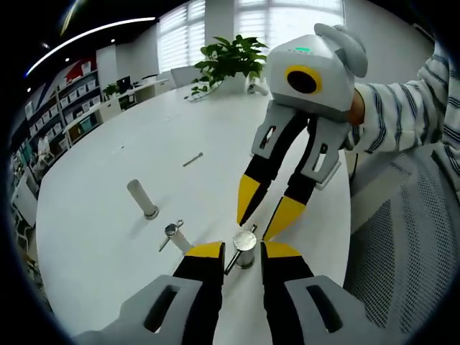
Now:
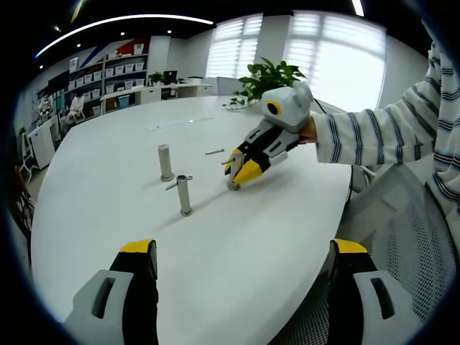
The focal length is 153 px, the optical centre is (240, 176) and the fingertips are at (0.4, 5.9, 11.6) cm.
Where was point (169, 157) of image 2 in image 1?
[142, 191]
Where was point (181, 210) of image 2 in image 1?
[183, 256]
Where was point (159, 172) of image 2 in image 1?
[139, 209]
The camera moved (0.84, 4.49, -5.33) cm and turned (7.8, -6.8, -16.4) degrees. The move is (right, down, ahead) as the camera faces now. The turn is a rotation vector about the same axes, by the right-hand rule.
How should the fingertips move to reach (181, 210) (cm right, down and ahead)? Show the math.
Same point in image 1: (183, 256)
Lens distortion: too large to triangulate
Estimated depth: about 20.5 cm
Right of the camera: about -8.5 cm
Down from the camera: about 4.9 cm
From the fingertips = (right, down, depth) - fingertips = (-8.5, 4.9, 20.5) - (0.4, 5.9, 11.6) = (-8.9, -1.0, 8.9) cm
Between the fingers? no
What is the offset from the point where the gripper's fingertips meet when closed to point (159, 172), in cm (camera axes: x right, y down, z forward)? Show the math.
Same point in image 1: (139, 209)
Lens distortion: large, but it mostly cancels out here
Corrected for the turn = (139, 209) rotated by (-7.8, 6.8, 16.4) degrees = (153, 202)
Disparity in y = 202 - 172 = 30 px
Pixels from centre = 202 - 176 = 26 px
Depth = (focal length * move down - pixels from centre * move ahead) / disparity = (153 * 4.49 - 26 * (-5.33)) / 30 = (686.97 - (-138.58)) / 30 = 825.55 / 30 = 27.5 cm
Right of the camera: about -16.3 cm
Down from the camera: about -0.8 cm
From the fingertips = (right, down, depth) - fingertips = (-16.3, -0.8, 27.5) - (0.4, 5.9, 11.6) = (-16.7, -6.7, 15.9) cm
Between the fingers? no
